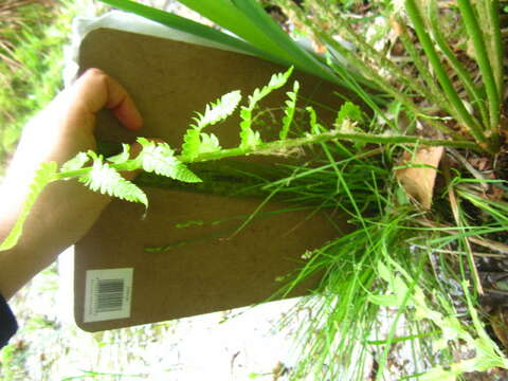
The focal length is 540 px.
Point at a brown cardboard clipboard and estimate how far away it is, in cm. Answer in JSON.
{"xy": [184, 213], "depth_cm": 48.6}
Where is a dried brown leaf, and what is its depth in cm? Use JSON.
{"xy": [420, 174], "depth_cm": 45.4}
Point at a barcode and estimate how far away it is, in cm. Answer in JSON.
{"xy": [108, 294], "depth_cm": 46.3}
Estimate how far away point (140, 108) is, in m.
0.45
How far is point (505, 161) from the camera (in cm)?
42.5
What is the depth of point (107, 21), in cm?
43.0
